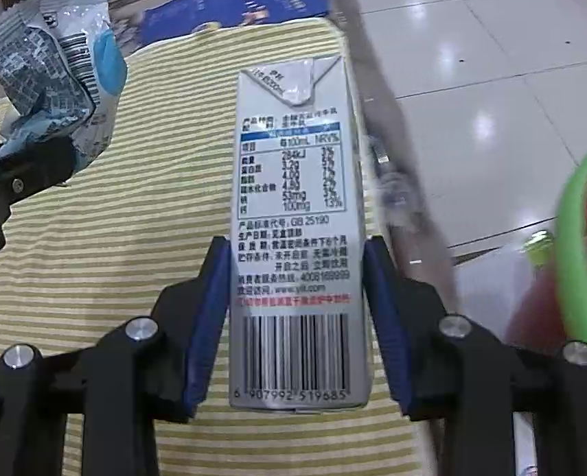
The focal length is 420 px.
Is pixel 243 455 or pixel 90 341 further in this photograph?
pixel 90 341

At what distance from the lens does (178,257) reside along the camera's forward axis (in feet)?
1.09

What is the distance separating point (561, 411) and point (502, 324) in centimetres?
42.4

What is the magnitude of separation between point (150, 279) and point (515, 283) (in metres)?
0.40

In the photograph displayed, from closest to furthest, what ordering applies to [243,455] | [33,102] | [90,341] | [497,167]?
[33,102] → [243,455] → [90,341] → [497,167]

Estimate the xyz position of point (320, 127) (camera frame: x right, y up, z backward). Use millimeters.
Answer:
(8, 33, -122)

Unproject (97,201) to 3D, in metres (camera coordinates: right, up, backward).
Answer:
(-0.191, 0.028, -0.383)

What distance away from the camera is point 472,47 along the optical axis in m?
1.41

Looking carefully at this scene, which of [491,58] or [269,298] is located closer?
[269,298]

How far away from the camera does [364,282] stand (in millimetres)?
110

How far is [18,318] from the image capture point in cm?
33.3

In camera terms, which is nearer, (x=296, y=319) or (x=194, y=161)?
(x=296, y=319)

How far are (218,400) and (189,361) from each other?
0.689 feet

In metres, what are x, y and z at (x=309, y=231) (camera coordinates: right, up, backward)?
(0.004, 0.002, -0.115)

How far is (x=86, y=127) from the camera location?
0.15 meters

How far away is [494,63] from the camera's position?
1.34m

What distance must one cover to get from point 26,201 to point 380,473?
431mm

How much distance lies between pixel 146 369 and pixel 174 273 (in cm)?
25.8

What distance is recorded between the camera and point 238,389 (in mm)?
109

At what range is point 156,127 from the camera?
1.366 feet

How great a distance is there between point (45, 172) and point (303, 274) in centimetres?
10.6

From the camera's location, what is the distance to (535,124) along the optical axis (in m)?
1.18

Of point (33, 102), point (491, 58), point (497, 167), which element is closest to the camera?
point (33, 102)
